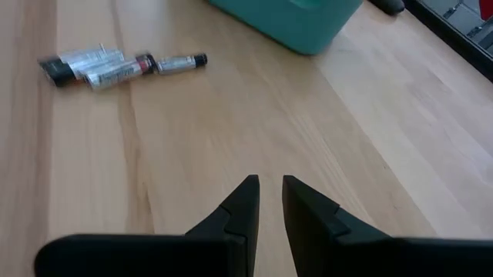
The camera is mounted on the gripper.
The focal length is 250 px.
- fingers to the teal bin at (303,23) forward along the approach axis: 6.5 in
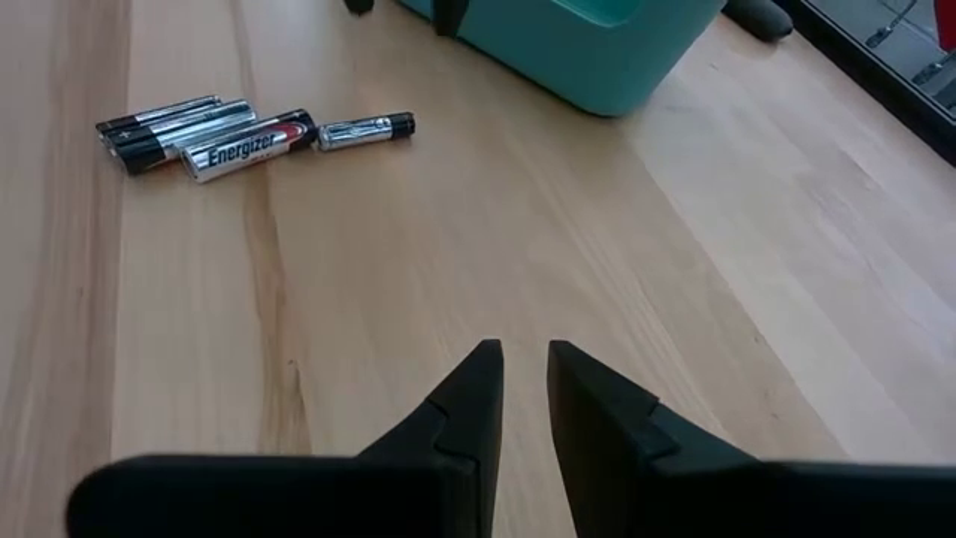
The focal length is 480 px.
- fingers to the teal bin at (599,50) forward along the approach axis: 6.5 in
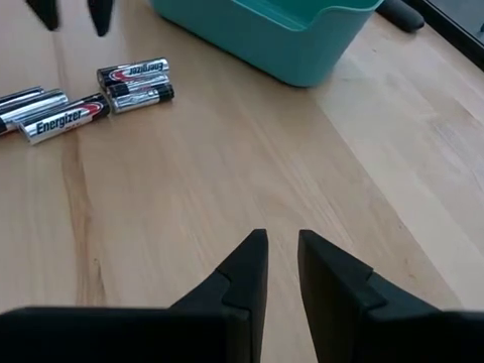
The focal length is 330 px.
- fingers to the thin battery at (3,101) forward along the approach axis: 3.7 in
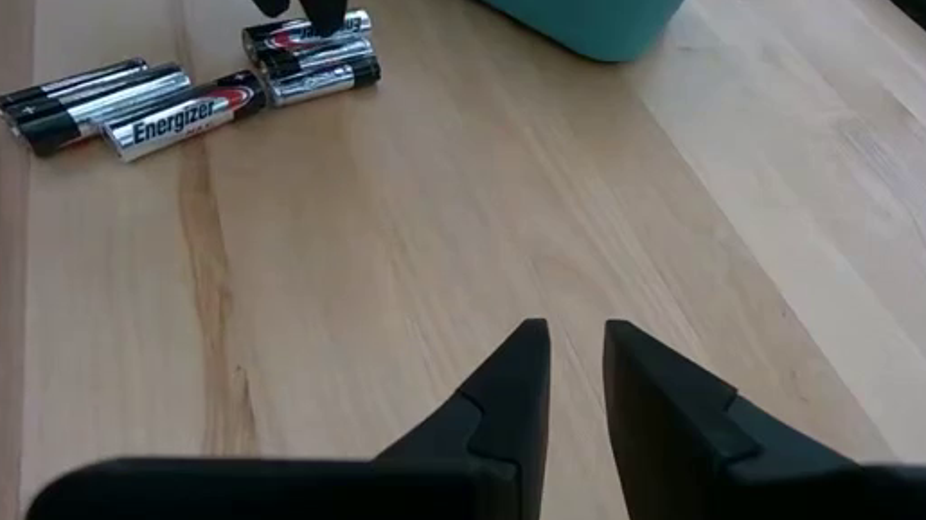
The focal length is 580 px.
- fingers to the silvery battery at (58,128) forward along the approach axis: 3.1 in
